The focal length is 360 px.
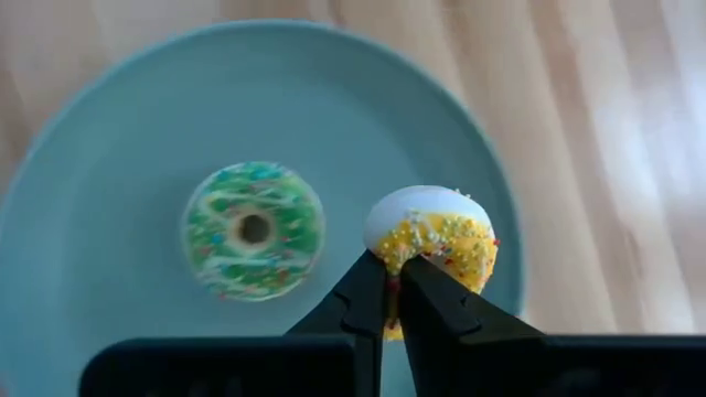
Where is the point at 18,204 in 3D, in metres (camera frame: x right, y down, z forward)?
(-0.115, 0.002, 0.120)

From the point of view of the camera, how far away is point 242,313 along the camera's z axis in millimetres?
146

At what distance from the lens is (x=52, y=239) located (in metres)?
0.126

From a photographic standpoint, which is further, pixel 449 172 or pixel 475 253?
pixel 449 172

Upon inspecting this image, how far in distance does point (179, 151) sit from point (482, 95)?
0.133 meters

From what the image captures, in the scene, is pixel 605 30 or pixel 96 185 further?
pixel 605 30

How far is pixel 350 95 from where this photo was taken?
5.85 inches

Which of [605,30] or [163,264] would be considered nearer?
[163,264]

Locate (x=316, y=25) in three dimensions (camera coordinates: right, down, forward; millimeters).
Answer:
(-17, -67, 138)

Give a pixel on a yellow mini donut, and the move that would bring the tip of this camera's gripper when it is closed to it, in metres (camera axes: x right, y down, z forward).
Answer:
(442, 238), offset (0.012, -0.008, -0.013)

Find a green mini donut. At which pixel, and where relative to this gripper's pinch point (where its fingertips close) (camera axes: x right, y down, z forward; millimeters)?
(253, 229), offset (-50, -7, 24)

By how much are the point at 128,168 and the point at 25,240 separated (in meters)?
0.040

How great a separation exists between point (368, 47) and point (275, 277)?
9.7 centimetres

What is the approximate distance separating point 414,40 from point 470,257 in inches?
4.16

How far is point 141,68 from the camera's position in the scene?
127mm

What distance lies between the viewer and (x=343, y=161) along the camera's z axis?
0.501 feet

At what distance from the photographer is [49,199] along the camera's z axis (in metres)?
0.124

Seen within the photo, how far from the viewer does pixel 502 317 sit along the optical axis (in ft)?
0.210

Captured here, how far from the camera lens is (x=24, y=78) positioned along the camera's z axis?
13.0 cm
